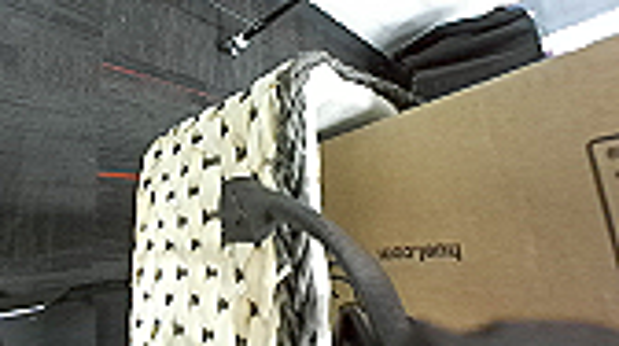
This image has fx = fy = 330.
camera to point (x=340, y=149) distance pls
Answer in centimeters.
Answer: 34.2 centimetres.
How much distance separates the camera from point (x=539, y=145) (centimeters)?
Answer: 25.7 centimetres.
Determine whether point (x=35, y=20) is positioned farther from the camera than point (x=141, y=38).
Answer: No.
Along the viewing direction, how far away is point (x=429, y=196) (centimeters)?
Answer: 29.7 centimetres.
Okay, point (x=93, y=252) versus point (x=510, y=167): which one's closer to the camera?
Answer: Point (x=510, y=167).
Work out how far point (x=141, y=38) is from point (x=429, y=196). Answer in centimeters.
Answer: 73.1 centimetres.
